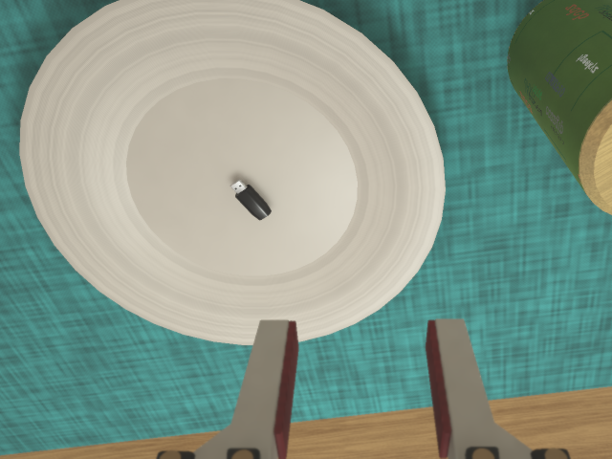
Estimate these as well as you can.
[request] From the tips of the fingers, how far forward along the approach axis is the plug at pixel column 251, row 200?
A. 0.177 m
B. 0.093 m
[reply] A
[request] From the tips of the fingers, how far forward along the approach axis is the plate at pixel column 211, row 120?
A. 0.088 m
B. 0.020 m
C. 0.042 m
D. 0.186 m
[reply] D
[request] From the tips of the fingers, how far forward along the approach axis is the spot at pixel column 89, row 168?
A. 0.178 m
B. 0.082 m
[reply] A
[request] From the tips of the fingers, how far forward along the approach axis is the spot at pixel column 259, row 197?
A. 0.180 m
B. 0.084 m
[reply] A
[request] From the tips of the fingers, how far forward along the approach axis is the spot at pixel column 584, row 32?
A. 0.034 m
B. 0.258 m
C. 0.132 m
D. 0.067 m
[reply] C
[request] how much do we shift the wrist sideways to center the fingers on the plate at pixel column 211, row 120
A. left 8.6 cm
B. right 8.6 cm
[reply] A
